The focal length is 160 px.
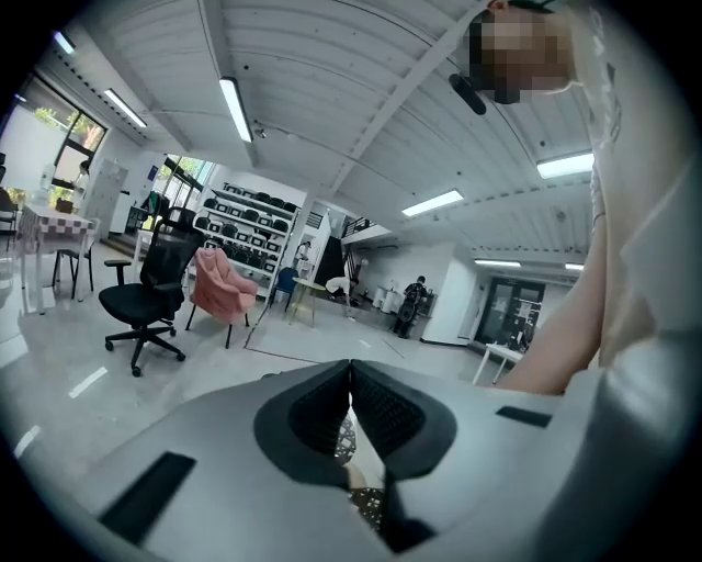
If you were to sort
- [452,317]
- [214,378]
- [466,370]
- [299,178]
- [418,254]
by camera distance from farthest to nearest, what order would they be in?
[418,254] → [452,317] → [299,178] → [466,370] → [214,378]

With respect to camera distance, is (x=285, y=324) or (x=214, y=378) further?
(x=285, y=324)

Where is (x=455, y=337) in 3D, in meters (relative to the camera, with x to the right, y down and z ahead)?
(3.260, 1.764, 4.468)

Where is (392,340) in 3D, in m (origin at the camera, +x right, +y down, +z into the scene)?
(0.916, 1.318, 3.437)

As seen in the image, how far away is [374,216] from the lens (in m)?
4.045

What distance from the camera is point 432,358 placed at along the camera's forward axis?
119.77 inches

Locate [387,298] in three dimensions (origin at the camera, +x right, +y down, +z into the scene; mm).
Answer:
(1183, 552, 5115)

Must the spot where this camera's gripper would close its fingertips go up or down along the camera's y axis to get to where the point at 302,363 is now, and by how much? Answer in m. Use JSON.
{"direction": "down", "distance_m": 0.848}

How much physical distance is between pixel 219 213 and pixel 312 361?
3.199 m

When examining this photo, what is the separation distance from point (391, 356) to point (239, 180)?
7.650 meters

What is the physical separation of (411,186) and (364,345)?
2.898 m

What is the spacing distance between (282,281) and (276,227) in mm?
1076

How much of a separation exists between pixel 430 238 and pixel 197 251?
5.065 m

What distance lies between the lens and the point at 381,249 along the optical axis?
6.370 m

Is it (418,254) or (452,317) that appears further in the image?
(418,254)

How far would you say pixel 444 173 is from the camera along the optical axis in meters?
1.969

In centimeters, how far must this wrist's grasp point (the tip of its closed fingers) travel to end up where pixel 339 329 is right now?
316.9

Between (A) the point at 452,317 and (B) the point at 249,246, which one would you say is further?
(A) the point at 452,317

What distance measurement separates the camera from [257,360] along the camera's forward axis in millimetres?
1387

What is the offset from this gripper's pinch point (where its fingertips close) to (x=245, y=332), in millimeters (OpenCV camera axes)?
(-1290, 578, 1674)

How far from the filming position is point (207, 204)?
2.524 metres

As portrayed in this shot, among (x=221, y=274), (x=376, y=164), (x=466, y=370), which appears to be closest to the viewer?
(x=221, y=274)

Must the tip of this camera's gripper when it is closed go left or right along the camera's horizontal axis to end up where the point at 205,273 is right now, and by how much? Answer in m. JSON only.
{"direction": "left", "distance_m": 1.346}

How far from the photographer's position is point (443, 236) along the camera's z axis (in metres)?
3.990

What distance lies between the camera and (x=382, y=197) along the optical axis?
10.732 ft

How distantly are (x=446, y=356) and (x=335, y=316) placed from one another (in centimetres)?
284.6

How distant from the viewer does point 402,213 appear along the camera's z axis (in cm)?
371.1
